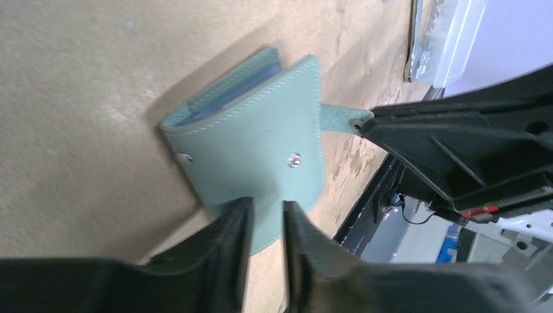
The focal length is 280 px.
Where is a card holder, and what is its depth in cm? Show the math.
Location: (254, 150)
Edges: (199, 198), (320, 88)
Span in pixels = sqrt((320 - 199)^2 + (198 - 88)^2) = 164 px
Real span: about 8.2 cm
Distance from the camera = focal length * real span / span in pixels = 280 * 8.2 / 164 = 14.0 cm
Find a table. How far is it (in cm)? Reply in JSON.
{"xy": [78, 98], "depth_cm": 8.7}
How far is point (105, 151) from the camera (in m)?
0.099
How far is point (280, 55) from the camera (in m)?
0.159
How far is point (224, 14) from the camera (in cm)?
12.1
